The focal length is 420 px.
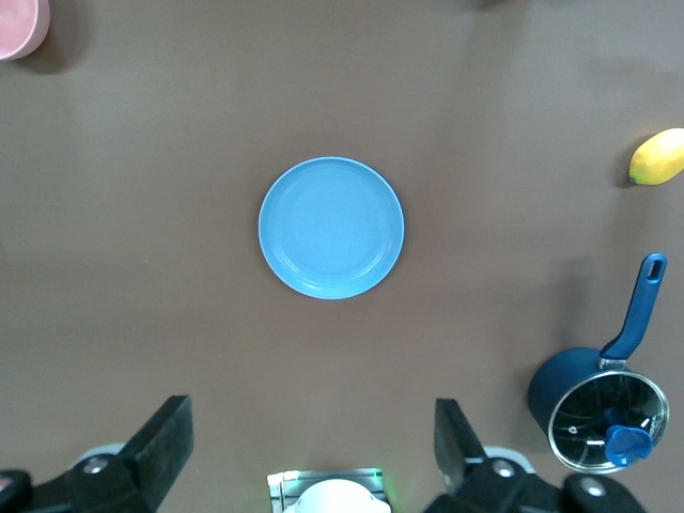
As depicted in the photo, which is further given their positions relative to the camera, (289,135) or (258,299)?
(258,299)

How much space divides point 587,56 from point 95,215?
2.295 ft

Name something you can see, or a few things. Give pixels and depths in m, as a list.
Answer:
- blue plate [331,229]: 0.586 m

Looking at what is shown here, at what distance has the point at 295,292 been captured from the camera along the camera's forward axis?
2.017 ft

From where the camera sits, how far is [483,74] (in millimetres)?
539

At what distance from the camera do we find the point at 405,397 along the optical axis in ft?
2.190

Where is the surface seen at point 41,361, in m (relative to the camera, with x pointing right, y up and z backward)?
(-0.471, -0.161, -0.636)

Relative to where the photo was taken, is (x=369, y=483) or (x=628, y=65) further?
(x=369, y=483)

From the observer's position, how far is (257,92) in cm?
53.9

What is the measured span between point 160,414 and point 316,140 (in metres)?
0.475

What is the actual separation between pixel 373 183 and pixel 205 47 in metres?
0.276

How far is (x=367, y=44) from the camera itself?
0.527 meters

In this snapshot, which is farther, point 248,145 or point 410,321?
point 410,321

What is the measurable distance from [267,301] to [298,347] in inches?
3.46

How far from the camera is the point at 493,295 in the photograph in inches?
24.56

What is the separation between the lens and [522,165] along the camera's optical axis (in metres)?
0.572

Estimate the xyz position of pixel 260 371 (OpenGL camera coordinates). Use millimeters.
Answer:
(-133, -178, -649)

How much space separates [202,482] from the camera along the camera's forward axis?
704 millimetres
